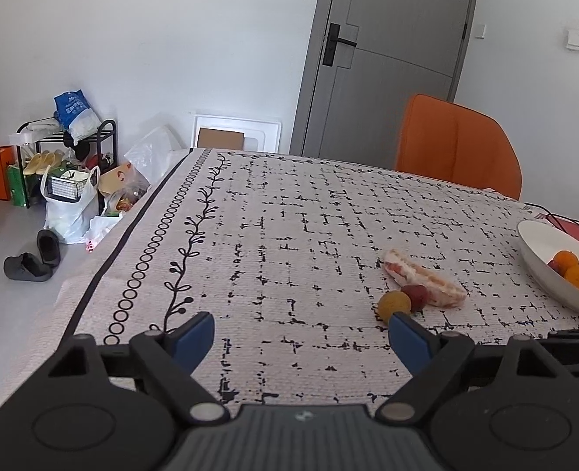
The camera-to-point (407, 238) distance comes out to 35.1cm.
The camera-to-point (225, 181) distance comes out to 41.5cm.
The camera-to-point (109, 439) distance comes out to 4.6cm.
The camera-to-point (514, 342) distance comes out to 7.8cm.
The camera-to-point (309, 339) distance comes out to 21.3cm.
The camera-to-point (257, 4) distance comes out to 135.5cm.
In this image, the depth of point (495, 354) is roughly 7.9cm.
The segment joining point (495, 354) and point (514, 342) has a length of 0.8cm.
